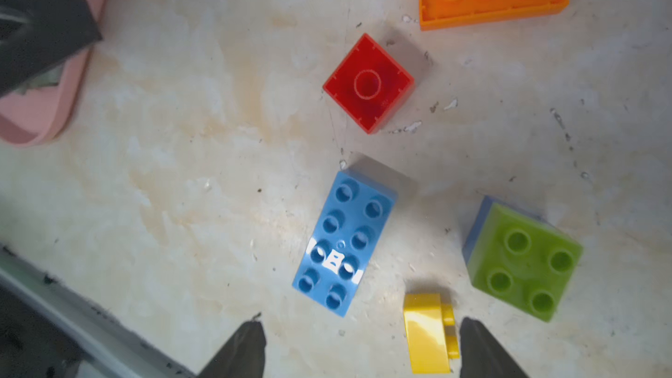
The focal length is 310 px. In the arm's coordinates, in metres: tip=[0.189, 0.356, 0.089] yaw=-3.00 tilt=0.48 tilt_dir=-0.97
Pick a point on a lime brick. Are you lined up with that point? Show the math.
Lime brick: pixel (522, 259)
Spot straight below the gripper: (396, 243)
Offset right in the image ≈ 0.054 m
Offset up in the image ≈ 0.010 m (measured parallel to the ground, though from here the point appears below the landing spot)
Image right, in the arm's axes = (cos(yaw), sin(yaw)) = (cos(-3.00), sin(-3.00)) = (-0.990, -0.141)
Image up, in the arm's axes = (-sin(yaw), cos(yaw)) = (0.141, -0.990)
Move = offset right × image right + offset up × image up = 0.054 × (-0.990, -0.141) + 0.010 × (0.141, -0.990) = (-0.052, -0.018) m
New position = tip + move = (0.189, 0.356) + (-0.052, -0.018) = (0.137, 0.338) m
Length of the move = √((-0.052)² + (-0.018)²) = 0.055 m
Lined up (within 0.02 m)? 0.055 ≥ 0.02, so no
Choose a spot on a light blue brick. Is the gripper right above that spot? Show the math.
Light blue brick: pixel (361, 200)
Spot straight below the gripper: (396, 243)
Offset right in the image ≈ -0.016 m
Offset up in the image ≈ 0.024 m
Image right, in the arm's axes = (cos(yaw), sin(yaw)) = (cos(-3.00), sin(-3.00)) = (-0.990, -0.141)
Image up, in the arm's axes = (-sin(yaw), cos(yaw)) = (0.141, -0.990)
Move = offset right × image right + offset up × image up = -0.016 × (-0.990, -0.141) + 0.024 × (0.141, -0.990) = (0.019, -0.022) m
New position = tip + move = (0.189, 0.356) + (0.019, -0.022) = (0.208, 0.334) m
Length of the move = √(0.019² + (-0.022)²) = 0.029 m
Lined up (within 0.02 m)? 0.029 ≥ 0.02, so no
